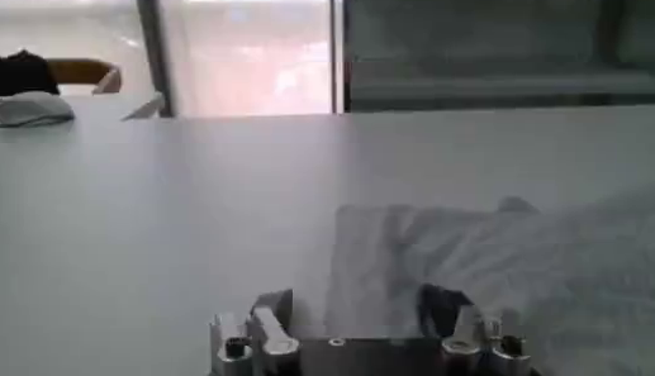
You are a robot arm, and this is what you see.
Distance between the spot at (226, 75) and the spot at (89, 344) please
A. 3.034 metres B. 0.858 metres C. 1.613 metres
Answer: C
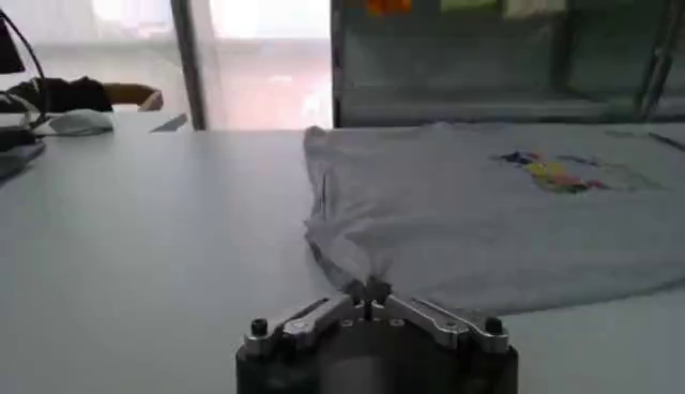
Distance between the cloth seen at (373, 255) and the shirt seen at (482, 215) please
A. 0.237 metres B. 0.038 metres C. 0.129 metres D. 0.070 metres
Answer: C
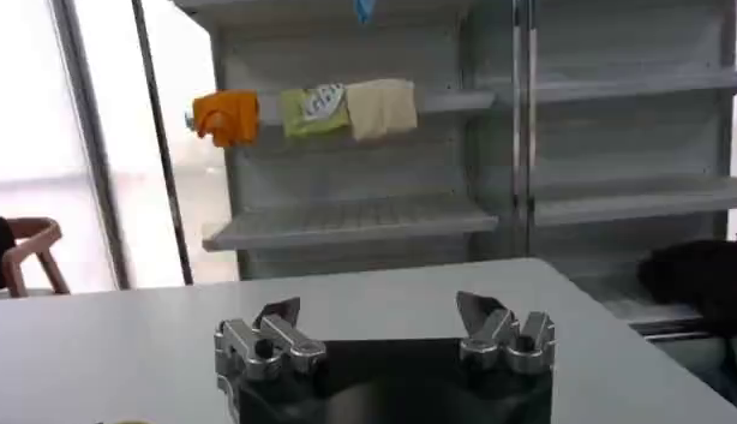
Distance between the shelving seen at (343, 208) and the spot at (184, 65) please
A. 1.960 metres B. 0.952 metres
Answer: B
